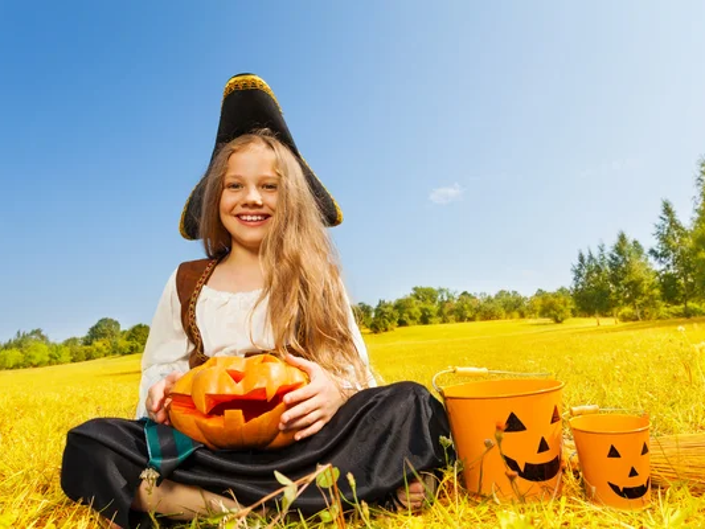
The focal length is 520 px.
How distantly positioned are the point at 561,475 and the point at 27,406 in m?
5.30

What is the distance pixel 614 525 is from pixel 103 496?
190 cm

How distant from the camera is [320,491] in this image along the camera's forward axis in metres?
2.00

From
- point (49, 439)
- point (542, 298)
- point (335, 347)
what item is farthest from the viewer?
point (542, 298)

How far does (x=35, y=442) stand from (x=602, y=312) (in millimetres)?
44432

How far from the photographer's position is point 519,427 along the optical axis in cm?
203

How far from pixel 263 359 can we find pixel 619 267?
147 feet

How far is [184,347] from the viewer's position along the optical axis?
278 cm

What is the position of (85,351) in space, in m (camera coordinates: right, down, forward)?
(-12.11, 3.93, 23.48)

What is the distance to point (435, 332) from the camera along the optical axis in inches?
1182

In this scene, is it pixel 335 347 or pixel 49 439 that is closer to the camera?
pixel 335 347

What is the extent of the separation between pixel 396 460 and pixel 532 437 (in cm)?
54

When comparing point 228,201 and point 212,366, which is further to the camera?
point 228,201

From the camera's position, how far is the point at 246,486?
6.57ft

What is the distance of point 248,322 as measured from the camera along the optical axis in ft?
8.74

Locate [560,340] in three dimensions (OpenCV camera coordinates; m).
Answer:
(5.26, 1.93, 13.24)

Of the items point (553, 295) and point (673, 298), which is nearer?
point (673, 298)

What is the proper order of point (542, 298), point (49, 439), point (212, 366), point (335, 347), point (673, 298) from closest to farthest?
point (212, 366), point (335, 347), point (49, 439), point (673, 298), point (542, 298)

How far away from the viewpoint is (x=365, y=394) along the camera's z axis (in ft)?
7.56

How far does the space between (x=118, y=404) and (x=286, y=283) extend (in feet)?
11.6

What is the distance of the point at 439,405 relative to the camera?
236 cm

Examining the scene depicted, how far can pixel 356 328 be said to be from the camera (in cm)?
293

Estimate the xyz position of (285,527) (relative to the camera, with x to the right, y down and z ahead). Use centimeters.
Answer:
(-23, 89, 176)
